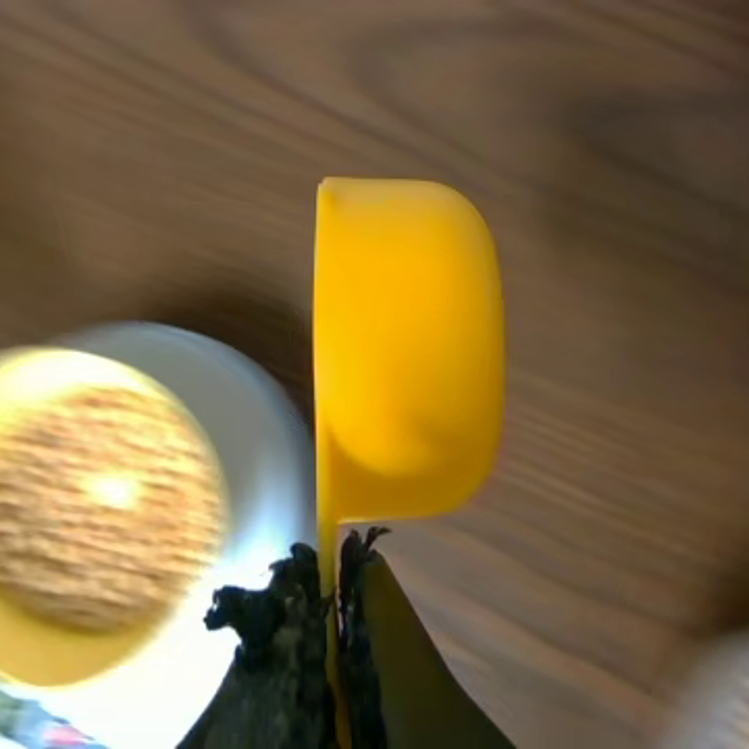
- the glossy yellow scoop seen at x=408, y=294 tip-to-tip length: 54 mm
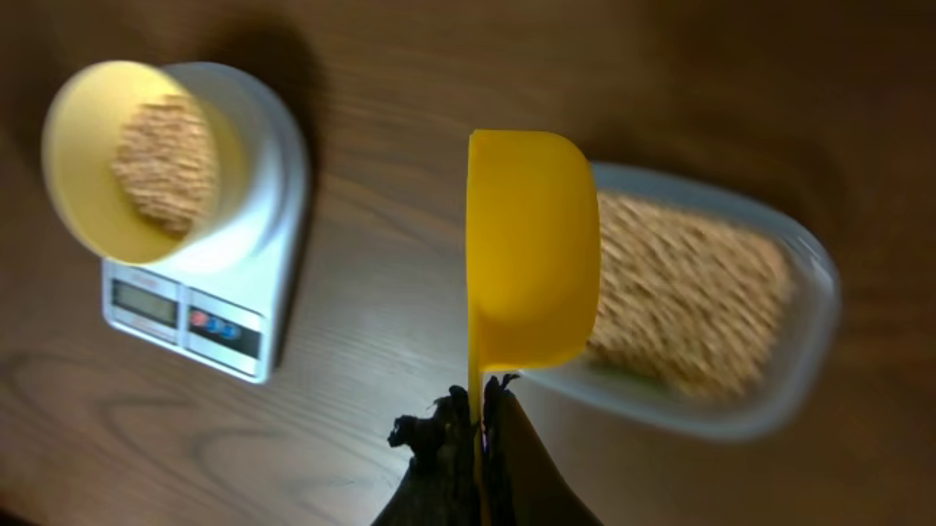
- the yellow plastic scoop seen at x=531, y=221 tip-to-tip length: 54 mm
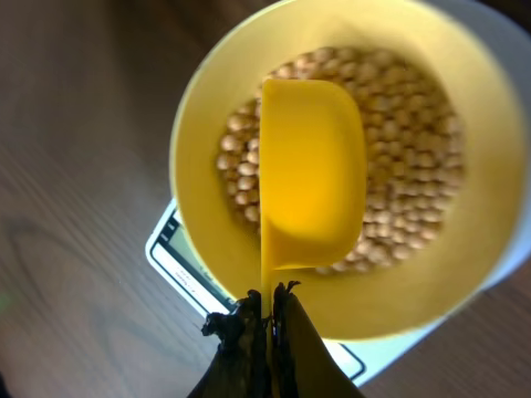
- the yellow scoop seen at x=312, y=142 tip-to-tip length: 58 mm
